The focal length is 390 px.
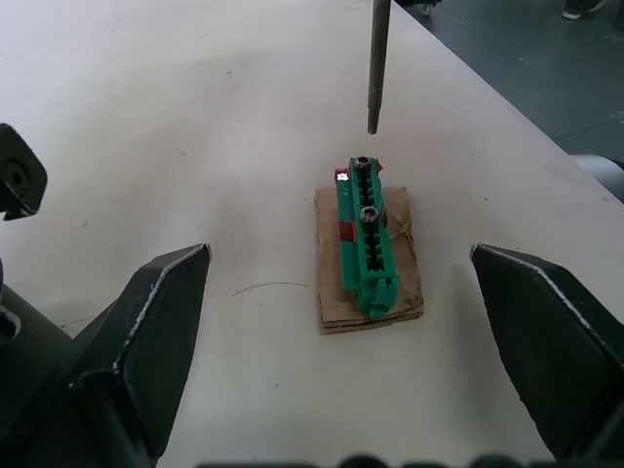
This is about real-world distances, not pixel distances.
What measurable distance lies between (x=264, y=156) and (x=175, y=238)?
0.05 meters

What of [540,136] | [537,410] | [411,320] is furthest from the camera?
[540,136]

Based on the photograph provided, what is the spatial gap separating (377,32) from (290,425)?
0.09m

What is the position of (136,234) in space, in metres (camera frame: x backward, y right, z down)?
(-0.126, -0.056, 0.002)

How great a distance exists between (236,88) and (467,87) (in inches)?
4.17

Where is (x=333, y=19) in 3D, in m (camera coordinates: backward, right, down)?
(-0.226, 0.016, -0.123)

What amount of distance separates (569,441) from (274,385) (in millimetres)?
60

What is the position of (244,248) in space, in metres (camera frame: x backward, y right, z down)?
(-0.120, -0.019, 0.006)

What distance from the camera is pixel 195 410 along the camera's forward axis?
0.290 ft

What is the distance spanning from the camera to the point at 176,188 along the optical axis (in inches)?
5.48

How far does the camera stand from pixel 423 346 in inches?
3.75

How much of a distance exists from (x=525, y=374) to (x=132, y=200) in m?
0.13

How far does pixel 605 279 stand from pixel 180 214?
0.13m

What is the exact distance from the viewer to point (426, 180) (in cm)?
13.2

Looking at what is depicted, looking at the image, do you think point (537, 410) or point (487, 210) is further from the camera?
point (487, 210)

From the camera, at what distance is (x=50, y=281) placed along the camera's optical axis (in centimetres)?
11.5

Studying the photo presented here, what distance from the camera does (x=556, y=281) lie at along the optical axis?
70 mm

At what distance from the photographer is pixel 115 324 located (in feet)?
0.20

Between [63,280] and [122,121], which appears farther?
[122,121]

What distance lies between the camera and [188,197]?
0.445 feet

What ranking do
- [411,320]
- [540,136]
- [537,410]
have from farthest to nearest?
[540,136], [411,320], [537,410]

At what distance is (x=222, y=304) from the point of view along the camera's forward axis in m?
0.11

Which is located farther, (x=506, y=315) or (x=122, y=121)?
(x=122, y=121)
